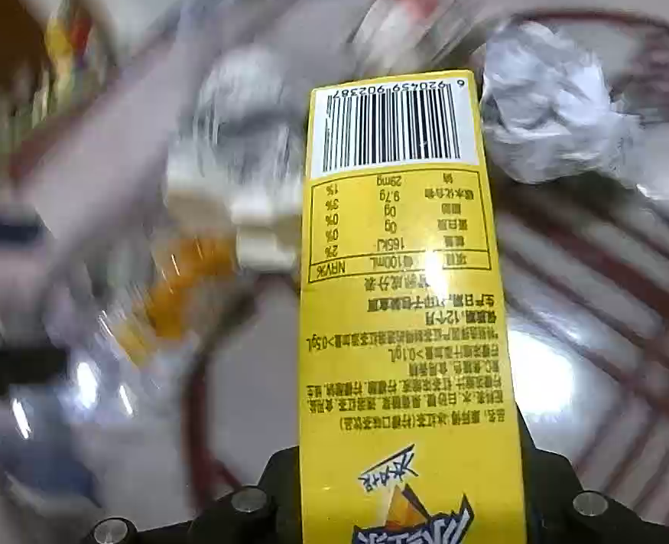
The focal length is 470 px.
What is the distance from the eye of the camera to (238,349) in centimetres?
21.5

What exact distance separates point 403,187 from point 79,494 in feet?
0.755

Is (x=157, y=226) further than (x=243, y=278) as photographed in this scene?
Yes

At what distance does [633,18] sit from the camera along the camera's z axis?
0.250 meters

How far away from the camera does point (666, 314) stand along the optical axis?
0.166 m

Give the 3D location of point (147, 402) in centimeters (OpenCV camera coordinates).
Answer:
(-9.5, 6.3, 21.6)

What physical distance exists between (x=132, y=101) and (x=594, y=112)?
32.8 centimetres

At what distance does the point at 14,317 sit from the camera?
0.902 feet

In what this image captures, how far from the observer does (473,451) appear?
2.91 inches

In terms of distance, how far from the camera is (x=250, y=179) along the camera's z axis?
0.712 feet

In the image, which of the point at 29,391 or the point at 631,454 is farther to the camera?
the point at 29,391

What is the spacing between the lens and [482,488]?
7.1 cm

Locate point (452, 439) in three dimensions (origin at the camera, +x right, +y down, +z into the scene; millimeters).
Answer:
(20, 29, 75)

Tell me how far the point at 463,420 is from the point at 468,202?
0.043 meters

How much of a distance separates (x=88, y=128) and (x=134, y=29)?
150.8 cm

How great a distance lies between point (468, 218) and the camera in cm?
9.0

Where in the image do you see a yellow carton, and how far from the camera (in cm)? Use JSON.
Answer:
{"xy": [406, 356], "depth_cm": 8.2}
